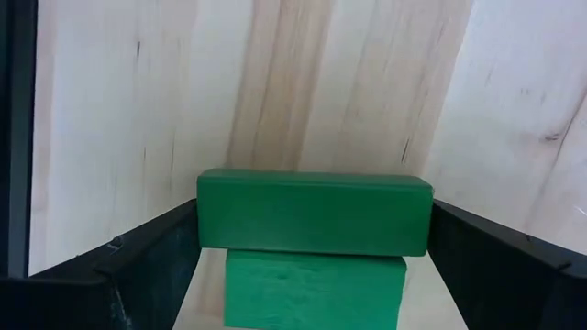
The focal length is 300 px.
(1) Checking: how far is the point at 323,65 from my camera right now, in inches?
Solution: I'd say 3.3 in.
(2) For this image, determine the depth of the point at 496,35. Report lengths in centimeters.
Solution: I'd estimate 8.2 cm.
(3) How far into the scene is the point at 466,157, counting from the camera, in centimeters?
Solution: Depth: 9.0 cm.
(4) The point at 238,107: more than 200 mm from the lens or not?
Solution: no
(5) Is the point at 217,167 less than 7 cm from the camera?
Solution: no
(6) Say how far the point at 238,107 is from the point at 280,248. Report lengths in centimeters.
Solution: Somewhere around 4.3 cm.
